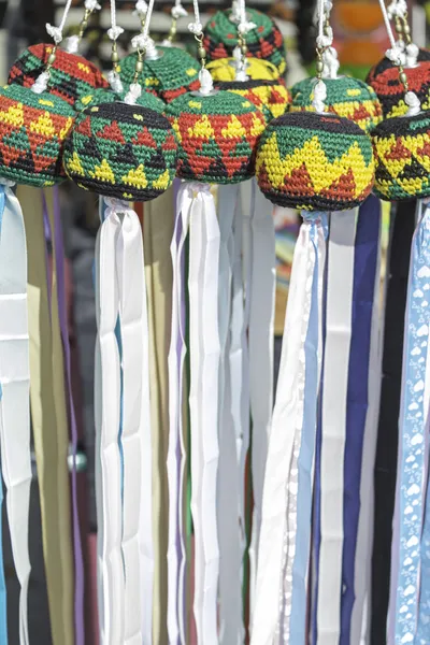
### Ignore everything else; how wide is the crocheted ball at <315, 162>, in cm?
5.9 cm

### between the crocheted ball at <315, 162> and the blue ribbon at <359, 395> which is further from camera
the blue ribbon

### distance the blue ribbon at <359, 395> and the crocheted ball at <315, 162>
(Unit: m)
0.163 m

